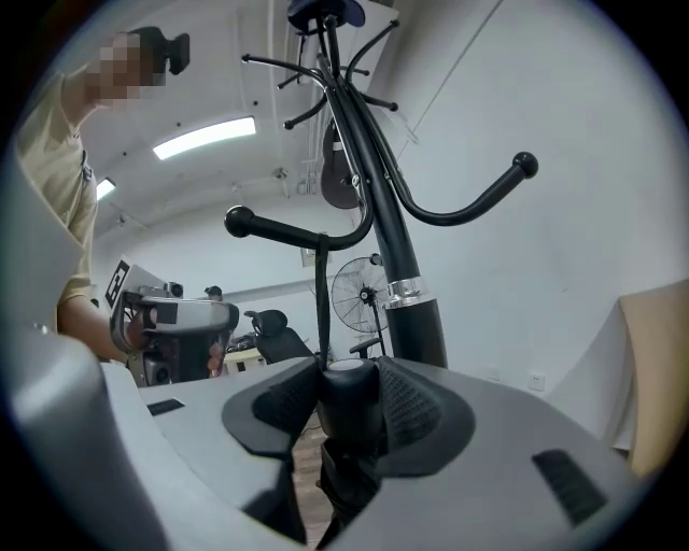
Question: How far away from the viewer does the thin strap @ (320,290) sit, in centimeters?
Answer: 10.6 centimeters

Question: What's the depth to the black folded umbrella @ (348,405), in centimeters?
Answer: 8.8 centimeters

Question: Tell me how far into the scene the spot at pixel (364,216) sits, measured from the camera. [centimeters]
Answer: 14.3 centimeters

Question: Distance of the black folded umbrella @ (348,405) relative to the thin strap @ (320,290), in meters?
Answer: 0.077 meters

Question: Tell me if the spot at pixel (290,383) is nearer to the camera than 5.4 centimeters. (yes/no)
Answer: no

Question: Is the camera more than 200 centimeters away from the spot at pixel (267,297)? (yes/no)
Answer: yes

